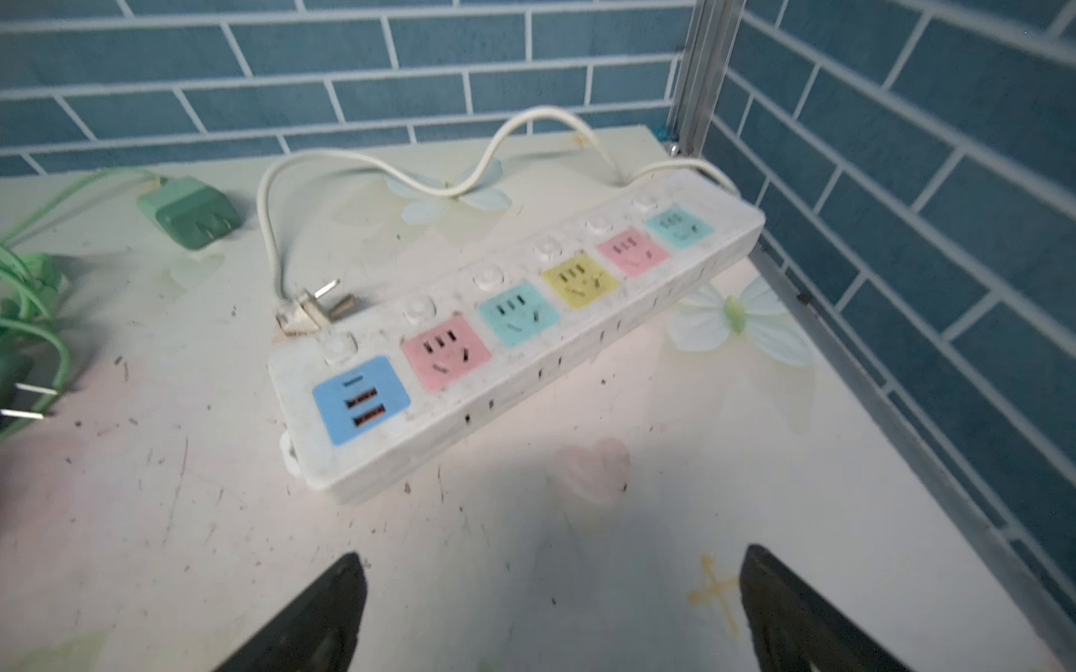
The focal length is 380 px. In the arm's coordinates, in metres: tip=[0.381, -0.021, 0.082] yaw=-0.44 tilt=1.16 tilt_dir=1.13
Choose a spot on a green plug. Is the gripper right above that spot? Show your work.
Green plug: pixel (185, 206)
Spot straight below the gripper: (542, 614)
Gap right in the image ≈ -0.245 m
Gap up in the image ≈ 0.221 m
Image right, in the arm's axes = (cos(yaw), sin(yaw)) = (cos(-0.44), sin(-0.44)) = (0.905, -0.426)
Image up, in the arm's axes = (-sin(yaw), cos(yaw)) = (0.426, 0.905)
Move = gap right × image right + gap up × image up = -0.245 × (0.905, -0.426) + 0.221 × (0.426, 0.905) = (-0.128, 0.304) m
Goal = tip + move = (0.381, -0.021) + (-0.128, 0.304) = (0.253, 0.283) m
Length of the move = √((-0.128)² + 0.304²) = 0.330 m
Lined up (within 0.02 m)? 0.330 ≥ 0.02, so no
